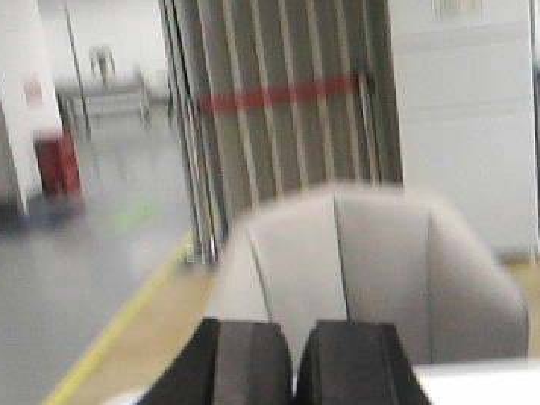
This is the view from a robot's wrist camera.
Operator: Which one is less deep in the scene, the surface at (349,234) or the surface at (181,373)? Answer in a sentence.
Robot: The surface at (181,373) is the nearer one.
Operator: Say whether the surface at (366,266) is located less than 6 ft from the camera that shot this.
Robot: Yes
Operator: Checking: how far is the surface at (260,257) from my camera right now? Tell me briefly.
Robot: Around 3.9 ft.
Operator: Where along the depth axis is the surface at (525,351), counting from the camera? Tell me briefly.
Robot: 3.5 ft or so.
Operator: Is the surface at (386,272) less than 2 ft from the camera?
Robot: No
